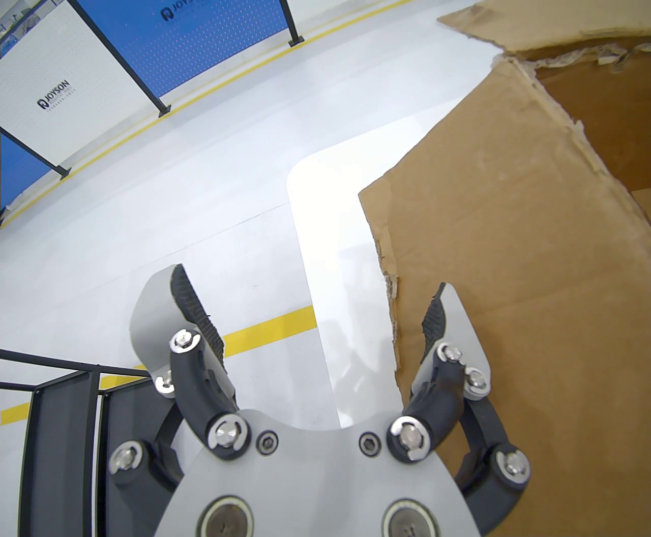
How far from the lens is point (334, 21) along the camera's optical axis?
206.7cm

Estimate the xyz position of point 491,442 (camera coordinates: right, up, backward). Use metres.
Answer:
(0.049, -0.046, -0.064)

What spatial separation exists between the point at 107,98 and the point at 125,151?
1.801ft

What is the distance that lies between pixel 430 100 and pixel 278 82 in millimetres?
1206

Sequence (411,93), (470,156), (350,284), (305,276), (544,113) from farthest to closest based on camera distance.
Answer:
(411,93) > (305,276) > (350,284) > (470,156) > (544,113)

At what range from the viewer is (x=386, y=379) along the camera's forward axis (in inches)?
8.28

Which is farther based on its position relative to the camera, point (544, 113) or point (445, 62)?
point (445, 62)

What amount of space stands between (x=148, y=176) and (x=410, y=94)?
191.6 centimetres

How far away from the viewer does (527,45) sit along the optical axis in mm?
119

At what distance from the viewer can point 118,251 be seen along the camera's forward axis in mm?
1526

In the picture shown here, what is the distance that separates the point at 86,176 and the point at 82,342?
1817mm

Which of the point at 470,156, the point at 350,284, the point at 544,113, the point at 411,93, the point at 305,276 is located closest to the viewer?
the point at 544,113

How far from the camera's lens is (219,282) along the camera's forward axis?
1212mm

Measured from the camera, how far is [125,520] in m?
0.718

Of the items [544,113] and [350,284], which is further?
[350,284]

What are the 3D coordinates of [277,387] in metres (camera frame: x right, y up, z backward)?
(-0.152, -0.438, -0.946)

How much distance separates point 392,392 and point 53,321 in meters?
2.132

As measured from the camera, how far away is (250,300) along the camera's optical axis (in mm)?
1126

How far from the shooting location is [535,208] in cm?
10.8

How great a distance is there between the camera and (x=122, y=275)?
1.418m

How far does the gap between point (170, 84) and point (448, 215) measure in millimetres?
3039

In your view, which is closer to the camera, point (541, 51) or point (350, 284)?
point (541, 51)

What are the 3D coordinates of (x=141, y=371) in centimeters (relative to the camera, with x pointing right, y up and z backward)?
(-64.3, -35.6, -86.5)
